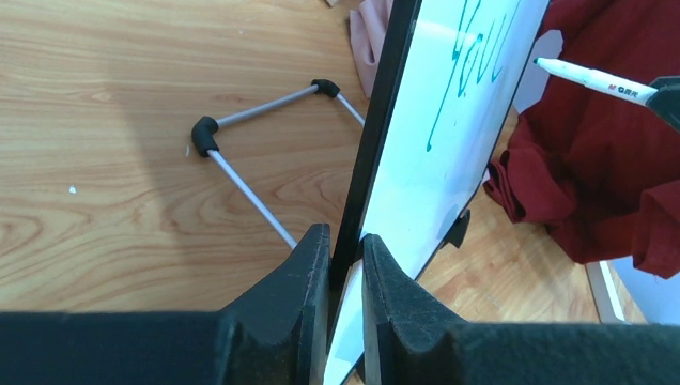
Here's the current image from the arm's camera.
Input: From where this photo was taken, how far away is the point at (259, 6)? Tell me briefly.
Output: About 36.1 cm from the camera.
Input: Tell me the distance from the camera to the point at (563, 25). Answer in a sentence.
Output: That's 68.5 cm.
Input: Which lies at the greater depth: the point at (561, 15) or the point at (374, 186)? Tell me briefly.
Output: Looks like the point at (561, 15).
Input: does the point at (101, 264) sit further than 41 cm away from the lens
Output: no
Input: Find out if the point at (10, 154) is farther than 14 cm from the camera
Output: yes
